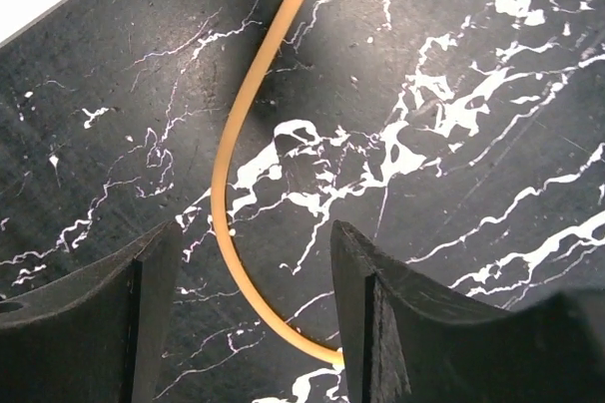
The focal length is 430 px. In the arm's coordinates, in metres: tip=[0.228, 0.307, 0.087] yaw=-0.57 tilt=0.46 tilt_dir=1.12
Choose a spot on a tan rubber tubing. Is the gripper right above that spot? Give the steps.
Tan rubber tubing: pixel (224, 174)
Where the gripper would land: (266, 155)
Offset right in the picture: about -0.022 m
Offset up in the picture: about -0.009 m
Picture right, in the arm's axes = (cos(yaw), sin(yaw)) = (cos(-0.57), sin(-0.57)) = (0.842, -0.540)
Picture up, in the arm's axes = (-sin(yaw), cos(yaw)) = (0.540, 0.842)
Move = offset right * picture right + offset up * picture up = -0.022 * (0.842, -0.540) + (-0.009) * (0.540, 0.842) = (-0.023, 0.004) m
New position = tip + move = (0.228, 0.307) + (-0.023, 0.004) = (0.205, 0.311) m
Length of the move = sqrt((-0.023)^2 + 0.004^2) = 0.023 m
Lined up (within 0.02 m)? 0.023 >= 0.02, so no
